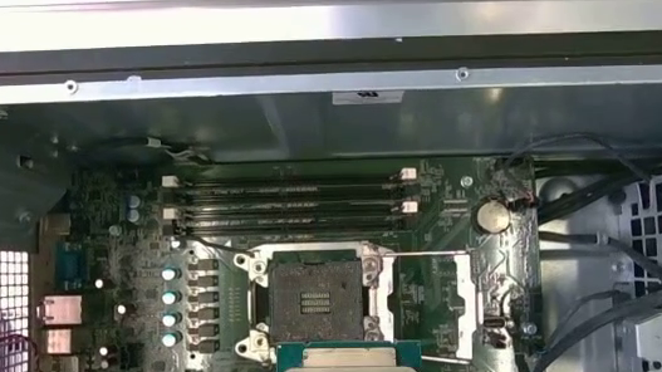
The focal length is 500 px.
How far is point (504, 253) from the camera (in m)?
0.317
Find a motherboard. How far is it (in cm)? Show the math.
Position in the image: (197, 269)
Endpoints: (43, 318), (539, 309)
Span in the image = sqrt((539 - 43)^2 + (318 - 309)^2) = 496 px
Real span ≈ 30.0 cm
Distance from the camera = focal length * real span / span in the image = 500 * 30.0 / 496 = 30.2 cm
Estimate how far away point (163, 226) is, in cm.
30.6
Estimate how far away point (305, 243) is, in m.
0.319
